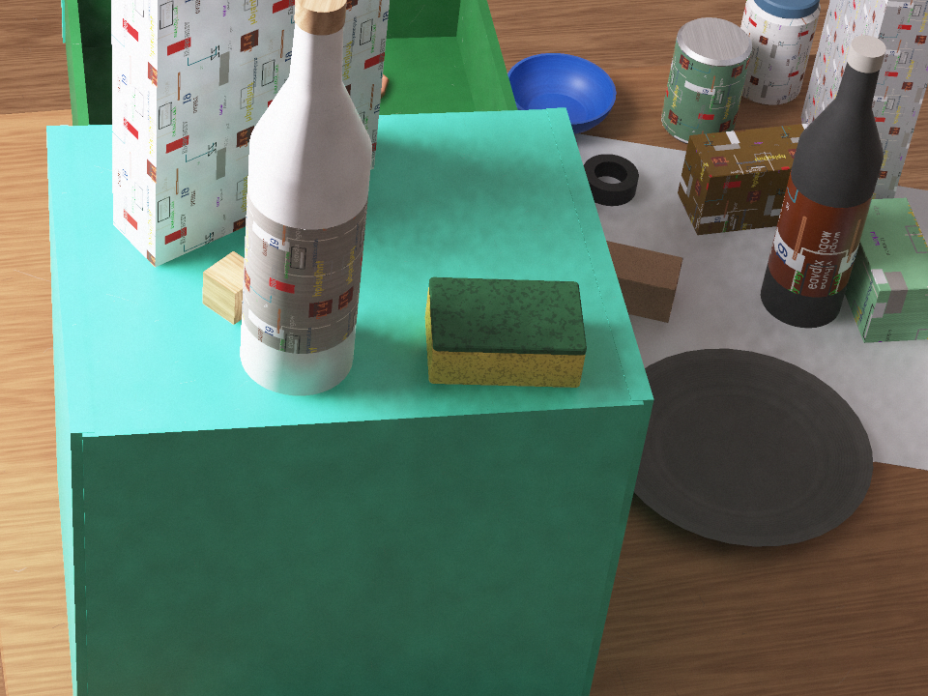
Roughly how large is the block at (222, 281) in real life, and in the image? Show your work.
Physical span ~ 4.0 cm
Edge pixels: (221, 317), (224, 258)
Apparent span = sqrt((224 - 221)**2 + (317 - 258)**2) = 59 px
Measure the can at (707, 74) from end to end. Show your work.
Physical span ~ 11.4 cm
Edge pixels: (696, 133), (719, 19)
Apparent span = sqrt((719 - 696)**2 + (133 - 19)**2) = 116 px
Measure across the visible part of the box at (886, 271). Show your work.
Physical span ~ 13.9 cm
Edge pixels: (886, 199), (886, 341)
Apparent span = 341 - 199 = 142 px
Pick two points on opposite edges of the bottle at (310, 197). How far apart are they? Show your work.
Physical span ~ 7.5 cm
Edge pixels: (248, 194), (367, 200)
Apparent span = sqrt((367 - 248)**2 + (200 - 194)**2) = 119 px
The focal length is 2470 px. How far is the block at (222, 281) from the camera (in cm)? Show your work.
Distance = focal length * physical span / apparent span = 2470 * 4.0 / 59 = 167.5 cm
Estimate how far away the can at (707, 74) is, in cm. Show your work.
Distance = focal length * physical span / apparent span = 2470 * 11.4 / 116 = 242.7 cm
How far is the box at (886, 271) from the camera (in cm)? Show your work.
Distance = focal length * physical span / apparent span = 2470 * 13.9 / 142 = 241.8 cm
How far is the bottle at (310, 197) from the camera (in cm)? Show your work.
Distance = focal length * physical span / apparent span = 2470 * 7.5 / 119 = 155.7 cm
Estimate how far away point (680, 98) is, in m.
2.418
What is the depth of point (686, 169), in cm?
236.4
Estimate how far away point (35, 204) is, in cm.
230.1
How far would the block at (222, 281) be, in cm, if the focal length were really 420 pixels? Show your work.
Distance = focal length * physical span / apparent span = 420 * 4.0 / 59 = 28.5 cm
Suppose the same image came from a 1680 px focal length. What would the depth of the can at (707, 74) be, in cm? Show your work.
Distance = focal length * physical span / apparent span = 1680 * 11.4 / 116 = 165.1 cm
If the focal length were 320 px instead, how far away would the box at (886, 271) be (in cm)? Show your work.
Distance = focal length * physical span / apparent span = 320 * 13.9 / 142 = 31.3 cm
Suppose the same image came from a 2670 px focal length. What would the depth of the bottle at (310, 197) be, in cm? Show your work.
Distance = focal length * physical span / apparent span = 2670 * 7.5 / 119 = 168.3 cm
